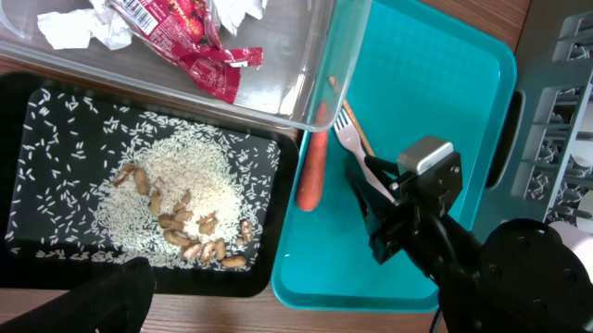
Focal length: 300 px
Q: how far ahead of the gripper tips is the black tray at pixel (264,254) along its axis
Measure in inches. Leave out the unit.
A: 8.3
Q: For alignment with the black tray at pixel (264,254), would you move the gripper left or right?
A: left
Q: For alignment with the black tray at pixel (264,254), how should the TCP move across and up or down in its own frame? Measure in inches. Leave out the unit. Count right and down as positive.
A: [-1.6, 7.2]
